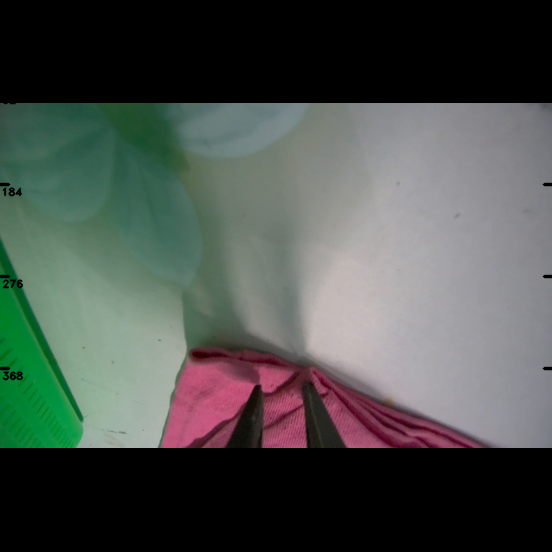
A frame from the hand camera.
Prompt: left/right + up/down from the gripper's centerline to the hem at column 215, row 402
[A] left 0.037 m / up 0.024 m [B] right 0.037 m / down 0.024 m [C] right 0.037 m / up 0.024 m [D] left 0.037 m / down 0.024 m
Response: [D] left 0.037 m / down 0.024 m

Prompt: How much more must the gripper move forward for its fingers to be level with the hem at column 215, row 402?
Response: 0.009 m

